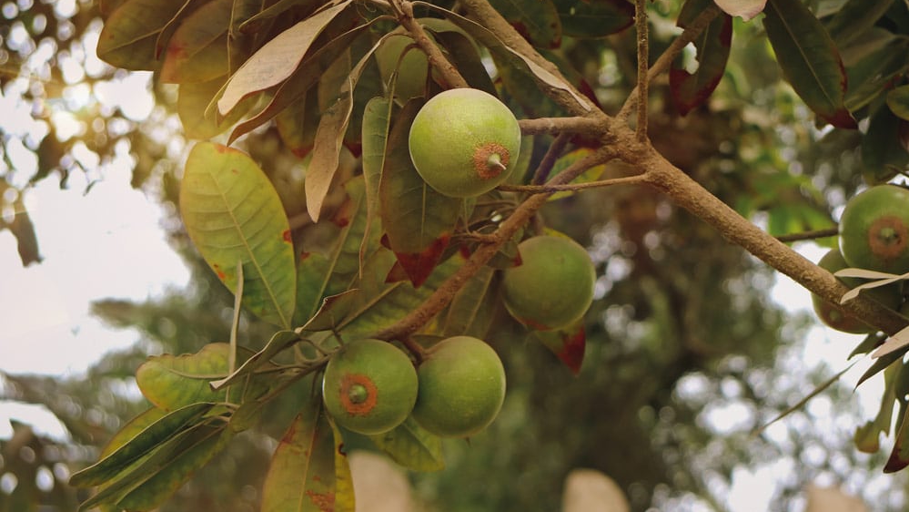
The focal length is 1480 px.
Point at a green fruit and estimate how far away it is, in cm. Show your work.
Position in the image: (464, 142)
Opposite edges: (409, 151), (519, 132)
Apparent span = sqrt((519 - 409)^2 + (151 - 132)^2) = 112 px
Actual span ≈ 5.8 cm
Distance = focal length * actual span / apparent span = 1480 * 5.8 / 112 = 76.6 cm
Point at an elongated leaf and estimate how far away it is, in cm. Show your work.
Position in the image: (240, 228)
Opposite edges: (198, 142), (288, 326)
Apparent span = sqrt((288 - 198)^2 + (326 - 142)^2) = 205 px
Actual span ≈ 12.3 cm
Distance = focal length * actual span / apparent span = 1480 * 12.3 / 205 = 88.8 cm
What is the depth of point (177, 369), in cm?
86.8
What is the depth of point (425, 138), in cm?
77.7
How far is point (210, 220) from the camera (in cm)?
88.7
